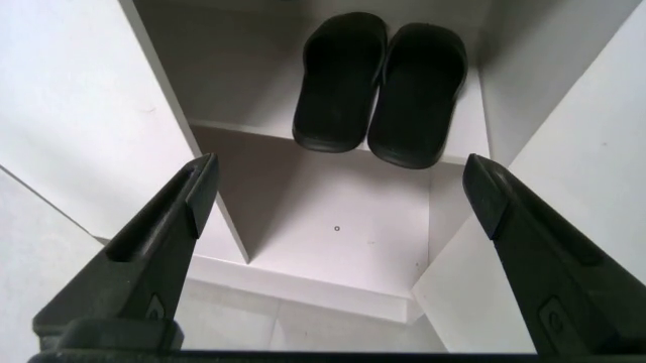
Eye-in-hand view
The estimated depth of the spot at (357, 245) from the camera is 51.7 cm.
The actual distance between the spot at (181, 49) and the spot at (486, 187) is close to 43.5 cm.
From the viewpoint of this photo, the spot at (405, 150) is 32.5 cm away.
Going straight from the spot at (289, 70) to the spot at (525, 82) covers 25.7 cm.
Of the spot at (289, 70) and the spot at (486, 187), the one farther from the camera is the spot at (289, 70).
In this photo, of the spot at (494, 218) and the spot at (181, 49), the more distant one is the spot at (181, 49).
The estimated depth of the spot at (525, 82) from the camera is 25.6 cm.
The distance separating the spot at (494, 218) and the spot at (357, 245) is roughly 41.9 cm.
